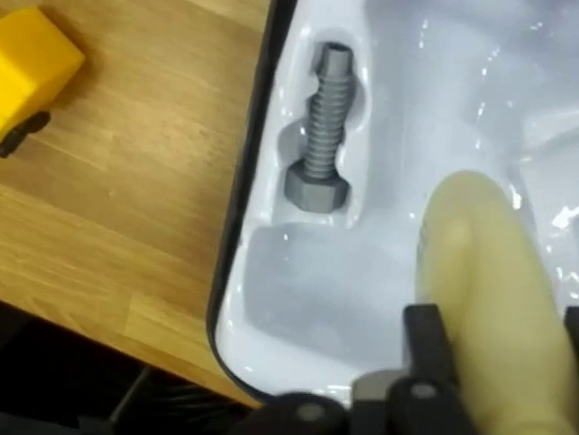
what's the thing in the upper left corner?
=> it's part of a bright yellow, blocky object with a small black piece on it.
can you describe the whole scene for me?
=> a glossy white tray with a dark rim sits on a wooden surface, with a grey bolt lying in one of its moulded slots. a smooth, pale yellow rounded object is in front of the tray by some black gripper parts at the bottom. part of a bright yellow object shows at the left edge, and it's dark below the table.
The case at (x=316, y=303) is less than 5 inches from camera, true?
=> No
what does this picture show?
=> a close-up from a gripper's camera of a shiny white moulded tray with a grey toy-like bolt in it, sitting on a wooden table.
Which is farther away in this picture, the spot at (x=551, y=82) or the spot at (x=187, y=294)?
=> spot at (x=187, y=294)
